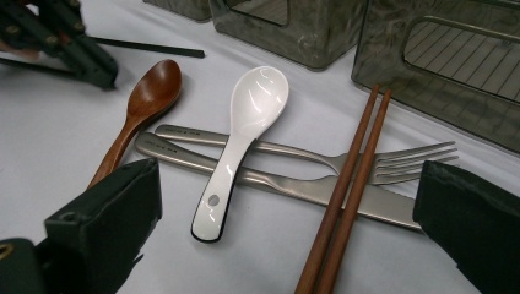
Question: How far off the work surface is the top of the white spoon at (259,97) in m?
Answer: 0.020 m

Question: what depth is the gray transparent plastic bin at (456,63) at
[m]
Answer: 0.217 m

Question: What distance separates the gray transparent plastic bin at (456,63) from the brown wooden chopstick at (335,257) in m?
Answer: 0.199 m

